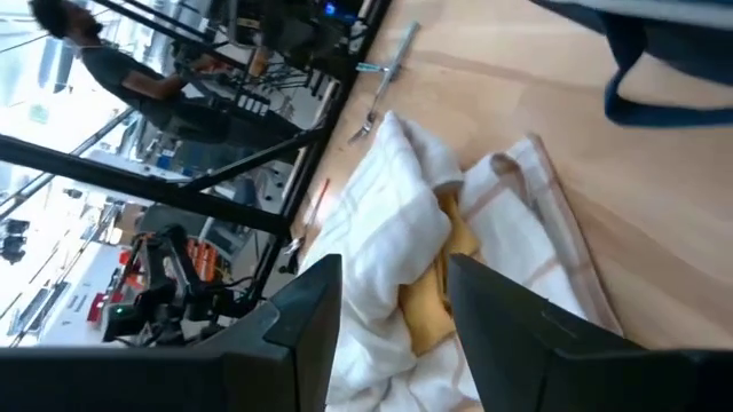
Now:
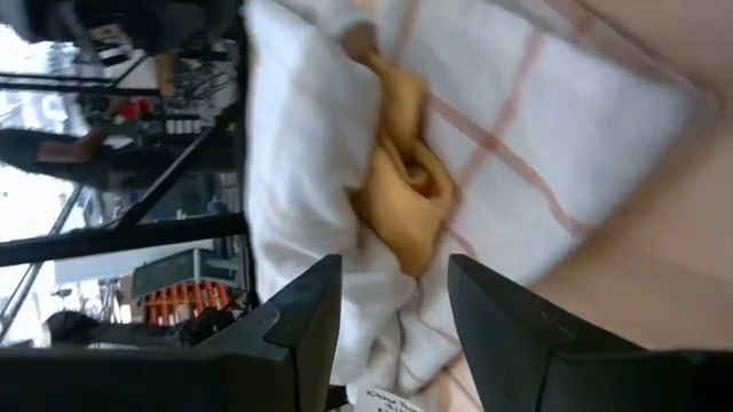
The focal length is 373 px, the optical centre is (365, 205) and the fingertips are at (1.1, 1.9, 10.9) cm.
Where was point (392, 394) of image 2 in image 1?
out of view
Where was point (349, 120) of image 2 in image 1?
[423, 246]
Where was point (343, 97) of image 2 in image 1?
[426, 231]
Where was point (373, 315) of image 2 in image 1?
[381, 370]
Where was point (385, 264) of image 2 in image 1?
[402, 340]
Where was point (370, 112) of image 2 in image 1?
[438, 245]
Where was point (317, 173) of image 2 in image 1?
[389, 270]
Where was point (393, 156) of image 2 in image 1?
[439, 275]
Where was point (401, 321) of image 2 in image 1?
[391, 381]
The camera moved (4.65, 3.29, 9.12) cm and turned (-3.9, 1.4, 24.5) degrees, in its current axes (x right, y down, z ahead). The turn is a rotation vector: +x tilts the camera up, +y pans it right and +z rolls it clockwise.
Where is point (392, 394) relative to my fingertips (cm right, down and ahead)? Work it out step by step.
Same point in image 1: out of view, so can't triangulate
Depth ≈ 24.7 cm
Right of the camera = (x - centre x) * depth / focal length = (392 - 365) * 24.7 / 373 = 1.8 cm
Down from the camera = (y - centre y) * depth / focal length = (394 - 205) * 24.7 / 373 = 12.5 cm
Offset = (right, down, depth) - fingertips = (1.8, 12.5, 24.7) - (1.1, 1.9, 10.9) = (0.7, 10.6, 13.8) cm
Between the fingers? no
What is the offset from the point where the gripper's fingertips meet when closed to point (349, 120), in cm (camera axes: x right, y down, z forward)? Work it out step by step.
Same point in image 1: (423, 246)
Lens distortion: small
Corrected for the turn = (423, 246) rotated by (3.9, -1.4, -24.5) degrees = (420, 196)
Disparity in y = 196 - 120 = 76 px
Pixels from centre = 196 - 205 = -9 px
Depth = (focal length * move down - pixels from centre * move ahead) / disparity = (373 * 3.29 - (-9) * 9.12) / 76 = (1227.17 - (-82.08)) / 76 = 1309.25 / 76 = 17.2 cm
Right of the camera = (x - centre x) * depth / focal length = (349 - 365) * 17.2 / 373 = -0.7 cm
Down from the camera = (y - centre y) * depth / focal length = (120 - 205) * 17.2 / 373 = -3.9 cm
Offset = (right, down, depth) - fingertips = (-0.7, -3.9, 17.2) - (1.1, 1.9, 10.9) = (-1.8, -5.8, 6.3) cm
Between the fingers? no
